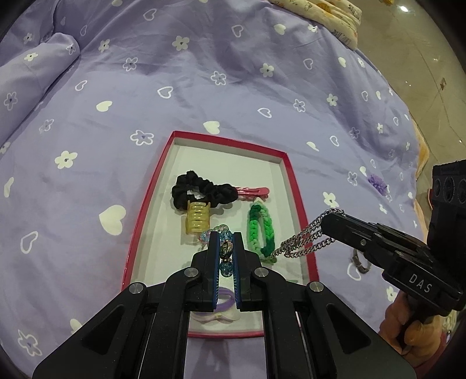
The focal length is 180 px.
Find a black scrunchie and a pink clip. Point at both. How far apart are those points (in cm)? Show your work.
Black scrunchie: at (224, 194), depth ≈ 23.4 cm
Pink clip: at (245, 192), depth ≈ 25.7 cm
Difference in the image plane ≈ 3.0 cm
Depth difference = 25.7 - 23.4 = 2.3 cm
Distance = √(difference in the image plane² + depth difference²) = √(3.0² + 2.3²) = 3.8 cm
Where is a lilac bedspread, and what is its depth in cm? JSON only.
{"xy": [149, 70], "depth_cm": 33.8}
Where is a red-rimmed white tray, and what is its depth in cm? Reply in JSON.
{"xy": [160, 247], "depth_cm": 18.9}
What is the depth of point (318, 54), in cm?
37.8
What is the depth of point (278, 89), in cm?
42.7
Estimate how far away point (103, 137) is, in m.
0.248
